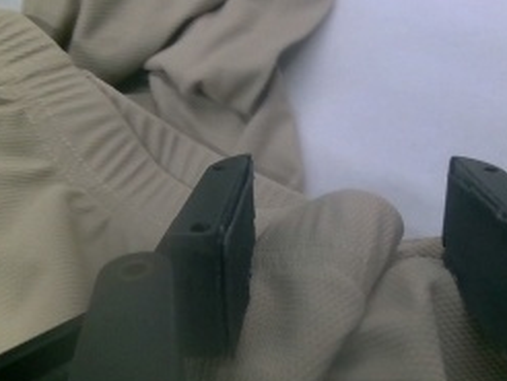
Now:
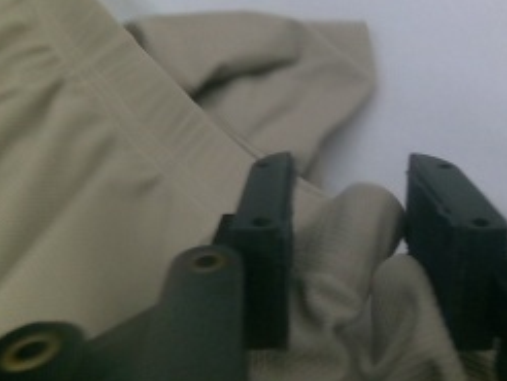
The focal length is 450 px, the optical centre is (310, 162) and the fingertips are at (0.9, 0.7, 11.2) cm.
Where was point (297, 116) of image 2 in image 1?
[253, 36]
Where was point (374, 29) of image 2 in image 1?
out of view
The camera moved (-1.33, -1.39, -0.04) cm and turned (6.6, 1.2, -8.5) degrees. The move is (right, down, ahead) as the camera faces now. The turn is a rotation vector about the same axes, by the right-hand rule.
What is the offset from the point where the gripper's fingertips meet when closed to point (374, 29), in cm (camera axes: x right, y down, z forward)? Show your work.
Same point in image 1: out of view, so can't triangulate
Depth ≈ 21.3 cm
Right of the camera = (x - centre x) × depth / focal length = (374 - 310) × 21.3 / 450 = 3.0 cm
Down from the camera = (y - centre y) × depth / focal length = (29 - 162) × 21.3 / 450 = -6.3 cm
Offset = (right, down, depth) - fingertips = (3.0, -6.3, 21.3) - (0.9, 0.7, 11.2) = (2.1, -7.0, 10.1) cm
Between the fingers? no
